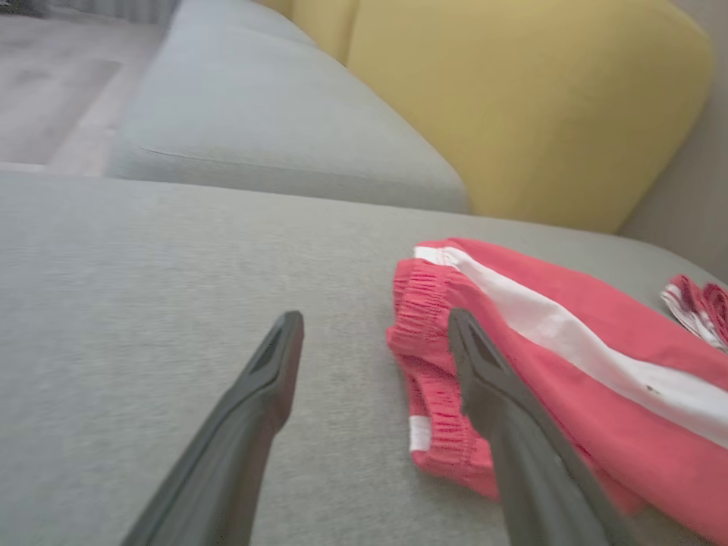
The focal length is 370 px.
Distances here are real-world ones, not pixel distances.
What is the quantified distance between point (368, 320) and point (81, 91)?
5.831ft

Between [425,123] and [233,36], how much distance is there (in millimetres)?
614

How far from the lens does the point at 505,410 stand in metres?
0.073

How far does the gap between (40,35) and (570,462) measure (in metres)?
2.878

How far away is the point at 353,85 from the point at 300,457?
97.5 centimetres

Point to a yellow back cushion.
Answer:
(524, 98)

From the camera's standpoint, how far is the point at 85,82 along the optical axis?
59.79 inches

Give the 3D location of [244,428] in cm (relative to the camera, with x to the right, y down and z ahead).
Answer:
(-2.2, 2.9, 6.7)

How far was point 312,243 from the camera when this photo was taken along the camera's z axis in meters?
0.298

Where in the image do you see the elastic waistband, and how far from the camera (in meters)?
(425, 365), 0.185 meters

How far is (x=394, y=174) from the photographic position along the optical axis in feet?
1.935

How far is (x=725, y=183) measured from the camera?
0.597 metres

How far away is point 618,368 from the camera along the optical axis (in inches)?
7.07

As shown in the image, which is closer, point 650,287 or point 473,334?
point 473,334

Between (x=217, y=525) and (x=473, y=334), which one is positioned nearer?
(x=217, y=525)

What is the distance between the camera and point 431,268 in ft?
0.633

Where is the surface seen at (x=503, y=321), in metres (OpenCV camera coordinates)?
(0.072, 0.025, 0.189)

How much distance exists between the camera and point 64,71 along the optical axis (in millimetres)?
1575

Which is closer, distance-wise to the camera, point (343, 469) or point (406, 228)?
point (343, 469)
